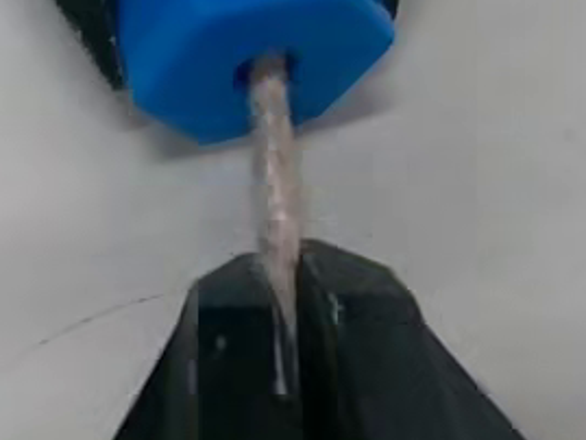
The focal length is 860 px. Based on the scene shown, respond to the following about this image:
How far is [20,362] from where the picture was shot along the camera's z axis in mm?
99

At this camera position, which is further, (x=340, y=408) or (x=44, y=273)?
(x=44, y=273)

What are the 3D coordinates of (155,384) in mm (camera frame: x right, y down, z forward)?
(-12, 14, 71)

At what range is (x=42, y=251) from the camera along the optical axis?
0.105m

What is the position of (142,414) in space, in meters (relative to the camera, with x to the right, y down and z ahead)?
(-0.012, 0.016, 0.069)

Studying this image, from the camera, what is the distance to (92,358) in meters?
0.100

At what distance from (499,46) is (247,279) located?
6.1 cm

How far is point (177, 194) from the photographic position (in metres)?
0.110

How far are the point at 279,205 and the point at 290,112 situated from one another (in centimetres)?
1.5

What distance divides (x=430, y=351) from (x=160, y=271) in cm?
4.2

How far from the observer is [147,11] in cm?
9.6

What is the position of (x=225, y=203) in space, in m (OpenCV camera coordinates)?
(-0.009, -0.002, 0.110)

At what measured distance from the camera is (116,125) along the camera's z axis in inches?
4.46

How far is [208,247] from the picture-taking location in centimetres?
10.7

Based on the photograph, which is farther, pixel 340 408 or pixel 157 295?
pixel 157 295

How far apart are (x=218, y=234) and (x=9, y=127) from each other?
0.032m

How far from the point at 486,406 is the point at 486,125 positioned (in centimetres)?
5.4

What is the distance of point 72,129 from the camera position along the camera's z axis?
11.2 centimetres

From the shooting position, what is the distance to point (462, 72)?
121mm

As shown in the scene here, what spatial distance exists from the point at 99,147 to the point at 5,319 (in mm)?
26
